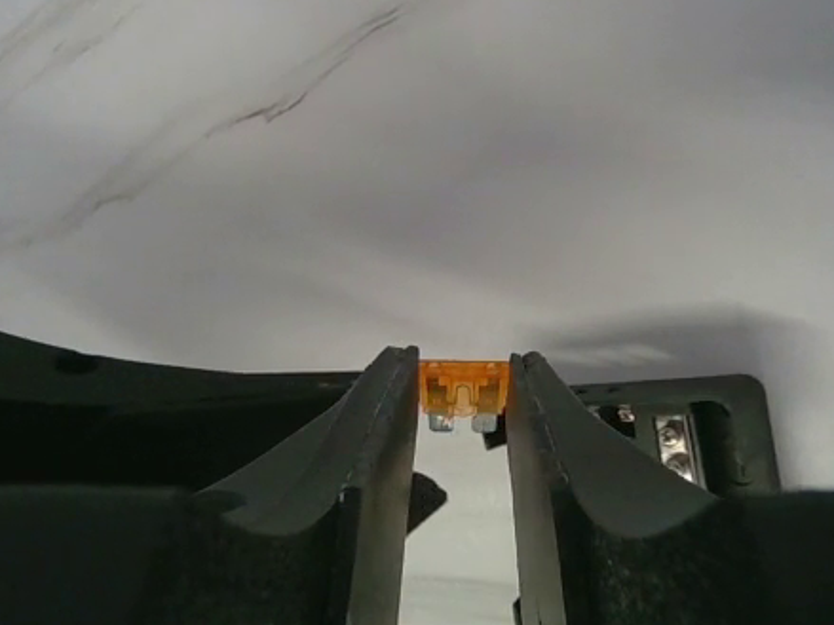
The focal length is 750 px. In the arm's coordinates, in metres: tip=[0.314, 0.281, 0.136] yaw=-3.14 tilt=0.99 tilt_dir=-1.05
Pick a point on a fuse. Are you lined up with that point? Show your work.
Fuse: pixel (460, 390)
Going straight down, the gripper lands at: (450, 366)
Offset right in the image: about 0.003 m
Offset up in the image: about -0.004 m
Image right, in the arm's axes = (cos(yaw), sin(yaw)) = (cos(-3.14), sin(-3.14)) = (-1.000, -0.002)
Image up, in the arm's axes = (-sin(yaw), cos(yaw)) = (0.002, -1.000)
Move = offset right * image right + offset up * image up = 0.003 * (-1.000, -0.002) + (-0.004) * (0.002, -1.000) = (-0.003, 0.004) m
New position = tip + move = (0.314, 0.281) + (-0.003, 0.004) = (0.311, 0.285) m
Length of the move = sqrt((-0.003)^2 + 0.004^2) = 0.005 m
Lined up (within 0.02 m)? 0.005 < 0.02, so yes
